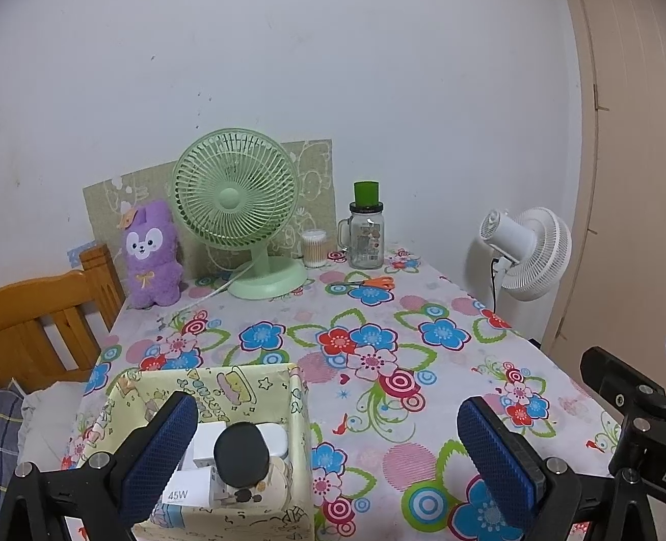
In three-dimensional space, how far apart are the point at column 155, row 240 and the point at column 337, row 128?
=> 477 mm
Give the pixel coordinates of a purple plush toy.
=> column 151, row 254
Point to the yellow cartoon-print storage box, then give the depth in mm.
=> column 220, row 526, 144 mm
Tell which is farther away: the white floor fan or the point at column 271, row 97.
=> the white floor fan
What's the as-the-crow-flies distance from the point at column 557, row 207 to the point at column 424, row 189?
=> 694 mm
